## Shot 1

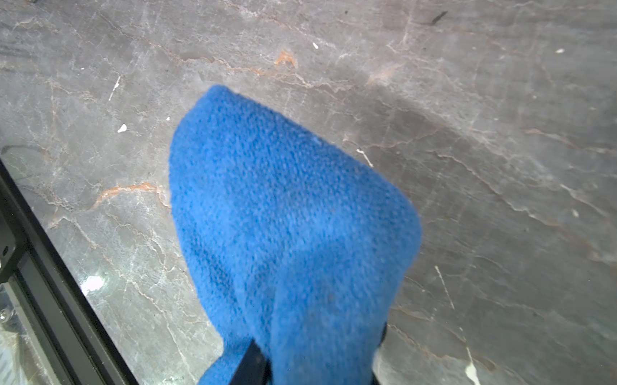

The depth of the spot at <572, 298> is 13 cm.
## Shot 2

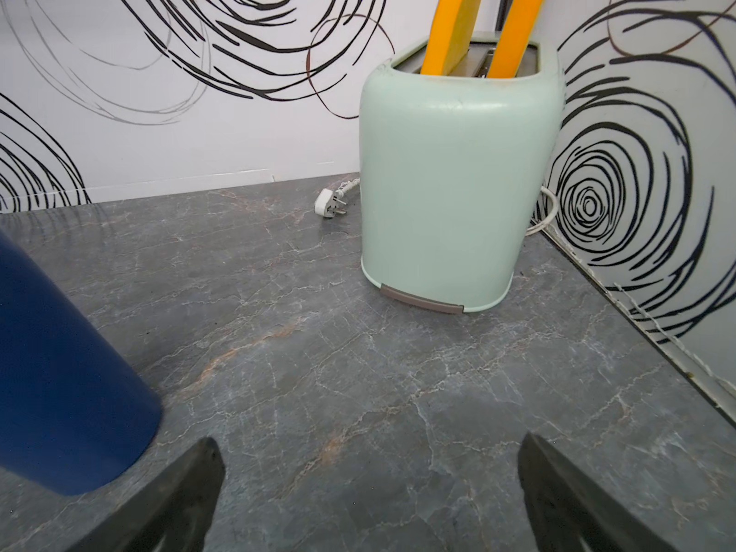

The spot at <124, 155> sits 44 cm from the camera.
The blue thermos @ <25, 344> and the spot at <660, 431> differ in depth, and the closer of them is the blue thermos @ <25, 344>.
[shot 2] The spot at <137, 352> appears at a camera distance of 25 cm.
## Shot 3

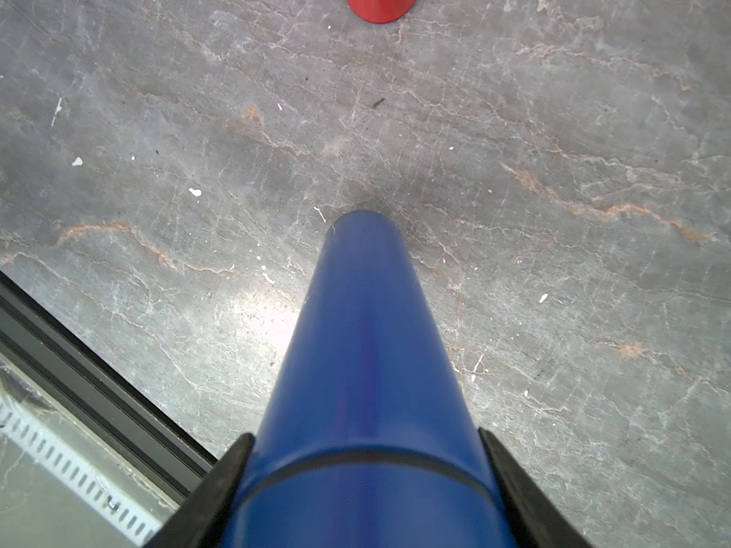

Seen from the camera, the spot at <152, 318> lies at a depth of 30 cm.
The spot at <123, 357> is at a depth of 31 cm.
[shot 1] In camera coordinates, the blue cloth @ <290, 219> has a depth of 7 cm.
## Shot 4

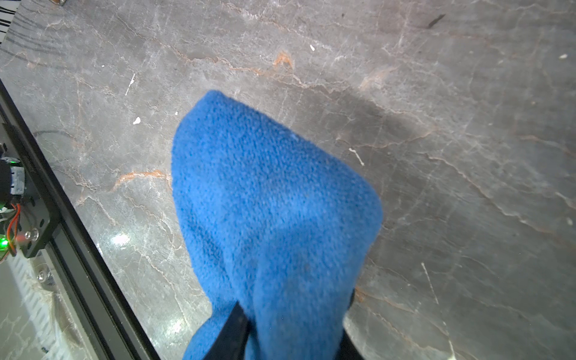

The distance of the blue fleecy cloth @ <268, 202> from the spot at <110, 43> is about 32 cm.
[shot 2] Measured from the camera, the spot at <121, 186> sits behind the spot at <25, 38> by 11 cm.
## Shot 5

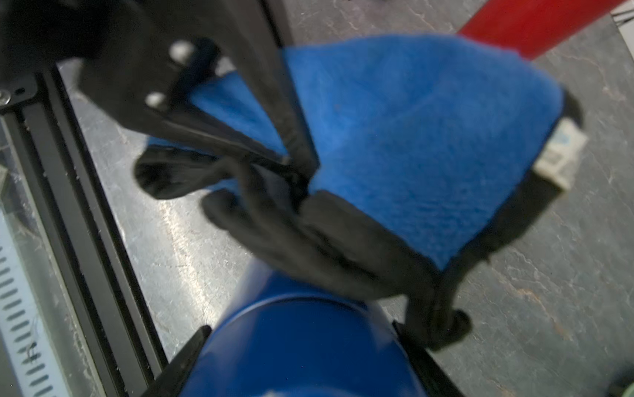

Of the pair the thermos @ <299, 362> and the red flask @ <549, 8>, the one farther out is the red flask.
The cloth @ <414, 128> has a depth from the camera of 7 cm.
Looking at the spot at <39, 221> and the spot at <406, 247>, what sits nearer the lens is the spot at <406, 247>.
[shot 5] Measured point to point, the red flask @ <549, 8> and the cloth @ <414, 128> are 20 cm apart.
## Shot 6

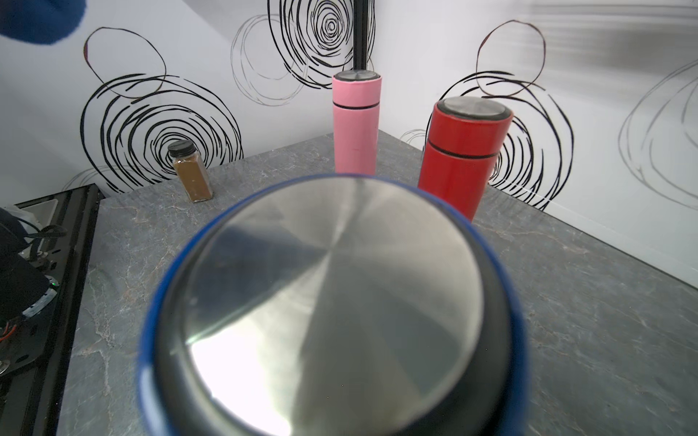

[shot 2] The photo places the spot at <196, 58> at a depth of 39 cm.
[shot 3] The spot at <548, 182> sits 26 cm from the camera.
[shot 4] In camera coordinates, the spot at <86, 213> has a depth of 24 cm.
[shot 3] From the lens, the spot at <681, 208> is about 25 cm away.
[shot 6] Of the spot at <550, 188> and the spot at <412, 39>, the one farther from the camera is the spot at <412, 39>.
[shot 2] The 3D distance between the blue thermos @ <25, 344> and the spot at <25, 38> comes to 43 cm.
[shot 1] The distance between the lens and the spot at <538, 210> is 14 cm.
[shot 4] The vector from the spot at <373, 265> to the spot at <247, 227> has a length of 11 cm.
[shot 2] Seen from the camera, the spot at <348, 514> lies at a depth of 17 cm.
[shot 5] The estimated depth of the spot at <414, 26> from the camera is 33 cm.
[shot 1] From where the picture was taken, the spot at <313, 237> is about 7 cm away.
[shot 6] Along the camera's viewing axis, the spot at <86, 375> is 27 cm out.
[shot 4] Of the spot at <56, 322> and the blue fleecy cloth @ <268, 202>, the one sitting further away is the spot at <56, 322>.
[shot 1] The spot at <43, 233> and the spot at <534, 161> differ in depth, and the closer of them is the spot at <534, 161>.
